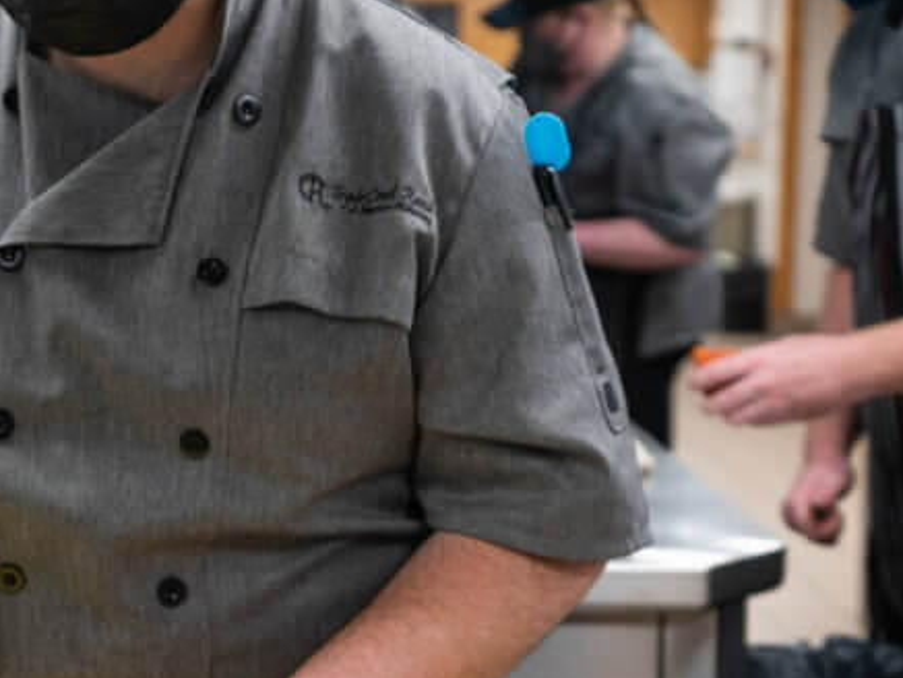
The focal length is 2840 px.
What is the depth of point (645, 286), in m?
4.66
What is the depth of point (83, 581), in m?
2.08
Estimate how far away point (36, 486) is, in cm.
205.5
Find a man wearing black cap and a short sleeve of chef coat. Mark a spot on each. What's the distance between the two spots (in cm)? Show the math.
Man wearing black cap: at (625, 158), depth ~ 461.1 cm
Short sleeve of chef coat: at (519, 375), depth ~ 197.5 cm
Offset in the image plane ~ 66.7 cm
Depth offset = 461.1 - 197.5 = 263.6 cm
Distance = sqrt(offset in the image plane**2 + depth offset**2) = sqrt(66.7**2 + 263.6**2) = 271.9 cm
